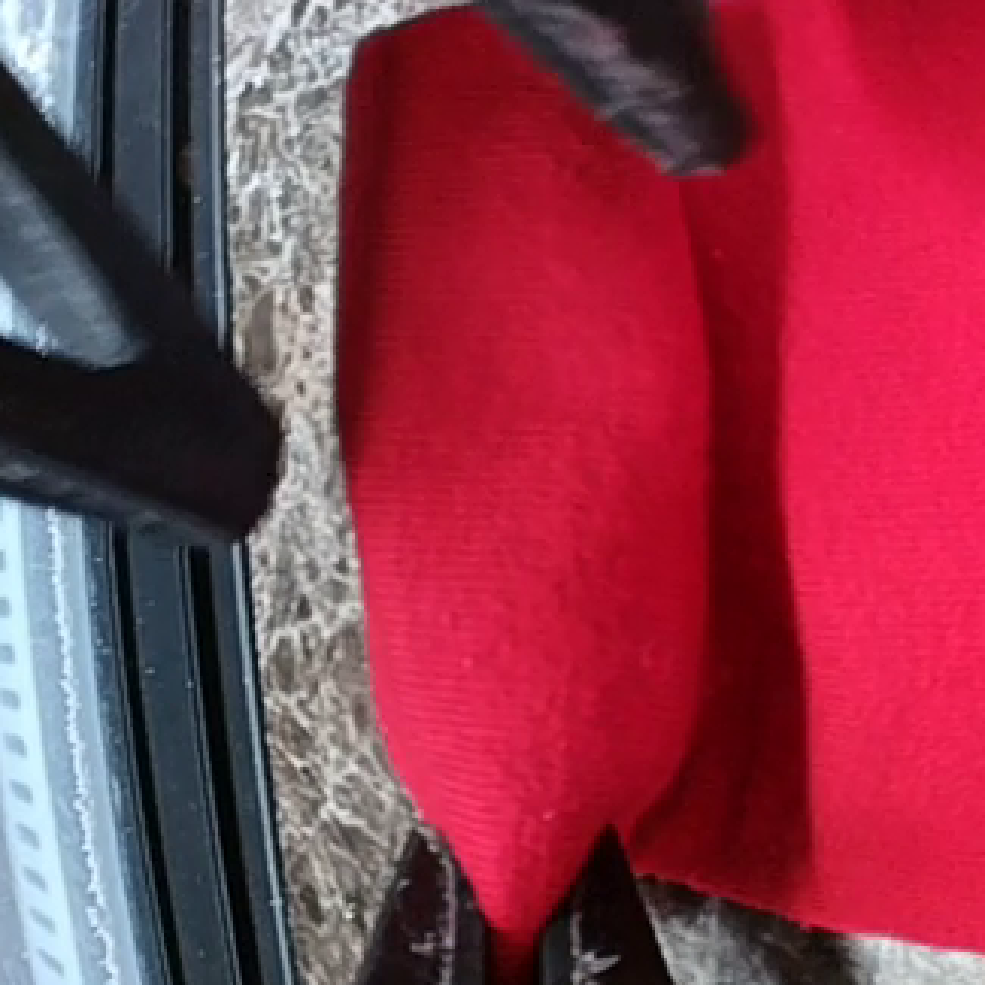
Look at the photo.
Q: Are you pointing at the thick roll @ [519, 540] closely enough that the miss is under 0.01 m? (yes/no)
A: no
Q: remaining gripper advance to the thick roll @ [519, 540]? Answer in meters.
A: approx. 0.011 m
